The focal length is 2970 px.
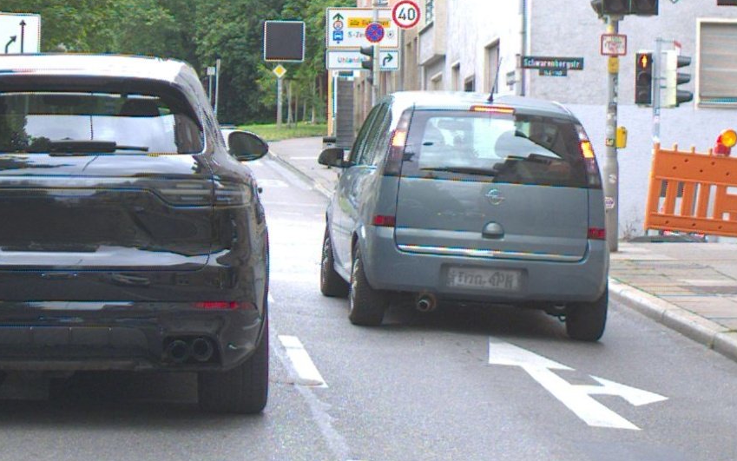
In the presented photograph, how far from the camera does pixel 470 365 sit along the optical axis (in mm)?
17197

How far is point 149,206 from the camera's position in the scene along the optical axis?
12.8 m

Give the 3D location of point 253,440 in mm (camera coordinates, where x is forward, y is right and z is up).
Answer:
(12974, -503, -908)

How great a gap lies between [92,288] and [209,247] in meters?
0.56

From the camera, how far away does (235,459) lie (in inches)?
483

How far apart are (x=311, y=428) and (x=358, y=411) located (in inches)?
29.3

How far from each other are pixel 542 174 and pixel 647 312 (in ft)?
10.2

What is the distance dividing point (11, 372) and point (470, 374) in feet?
13.8

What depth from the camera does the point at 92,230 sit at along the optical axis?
12.8 meters

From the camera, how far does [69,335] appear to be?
504 inches

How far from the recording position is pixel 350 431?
13515mm

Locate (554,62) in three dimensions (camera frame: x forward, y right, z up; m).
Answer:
(47.93, 2.98, 2.67)

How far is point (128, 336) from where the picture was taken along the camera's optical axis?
12.8 metres

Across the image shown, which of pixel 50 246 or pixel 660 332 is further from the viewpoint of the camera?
pixel 660 332

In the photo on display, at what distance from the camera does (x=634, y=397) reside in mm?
16216

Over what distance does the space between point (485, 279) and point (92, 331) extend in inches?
273

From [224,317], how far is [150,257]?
527 millimetres

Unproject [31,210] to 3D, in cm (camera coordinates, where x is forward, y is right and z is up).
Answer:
(1276, -145, 8)

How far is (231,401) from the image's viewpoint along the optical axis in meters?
13.6
